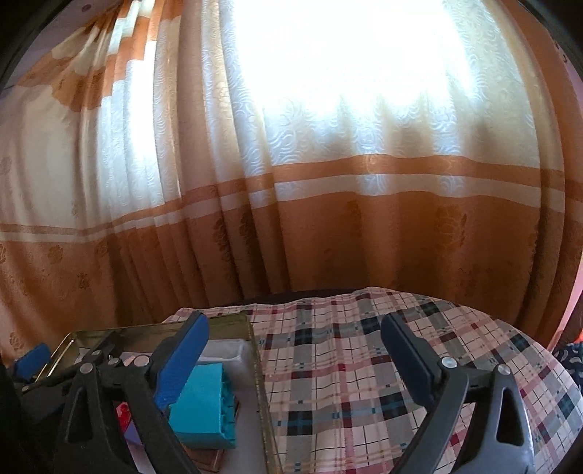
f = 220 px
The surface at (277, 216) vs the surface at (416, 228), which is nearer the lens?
surface at (416, 228)
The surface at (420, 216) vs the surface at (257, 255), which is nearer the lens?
surface at (420, 216)
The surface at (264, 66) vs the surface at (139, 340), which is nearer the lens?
surface at (139, 340)
